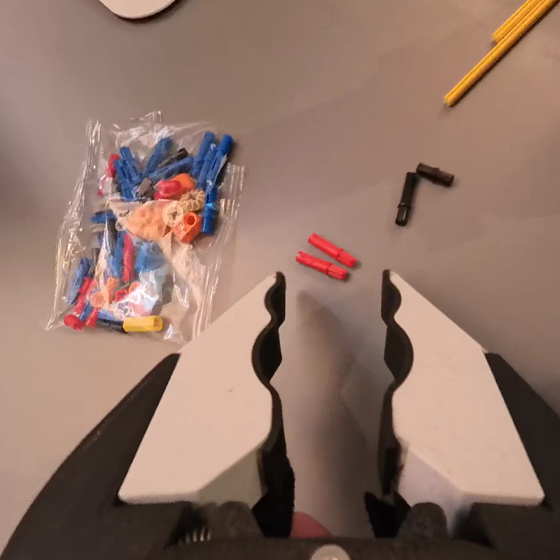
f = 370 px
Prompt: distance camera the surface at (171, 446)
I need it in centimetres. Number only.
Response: 7.1

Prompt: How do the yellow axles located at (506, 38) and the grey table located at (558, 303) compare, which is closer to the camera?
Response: grey table

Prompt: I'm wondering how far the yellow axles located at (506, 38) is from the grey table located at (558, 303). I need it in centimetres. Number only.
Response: 11.7

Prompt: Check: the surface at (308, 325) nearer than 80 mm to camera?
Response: no

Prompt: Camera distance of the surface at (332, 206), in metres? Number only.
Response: 0.170

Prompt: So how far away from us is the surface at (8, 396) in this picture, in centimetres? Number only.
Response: 20.1

